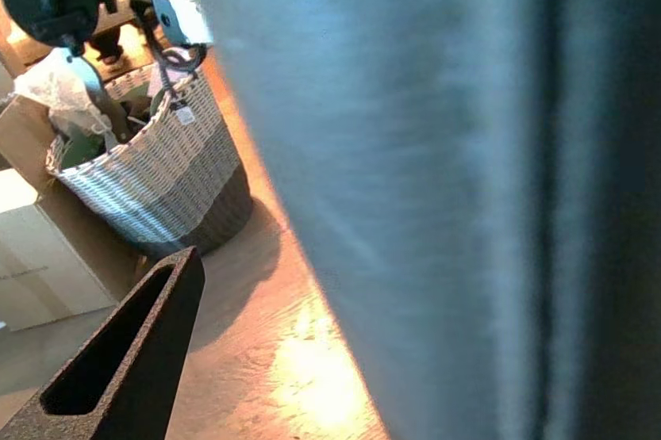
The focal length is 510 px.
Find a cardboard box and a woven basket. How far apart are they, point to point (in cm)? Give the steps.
Cardboard box: at (28, 253), depth ≈ 106.5 cm
Woven basket: at (166, 188), depth ≈ 108.5 cm
Offset in the image plane ≈ 31.7 cm
Depth offset = 108.5 − 106.5 = 2.0 cm
Total distance = √(offset in the image plane² + depth offset²) = √(31.7² + 2.0²) = 31.8 cm
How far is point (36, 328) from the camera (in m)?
1.208
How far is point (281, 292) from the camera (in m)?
1.133
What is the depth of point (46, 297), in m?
1.151
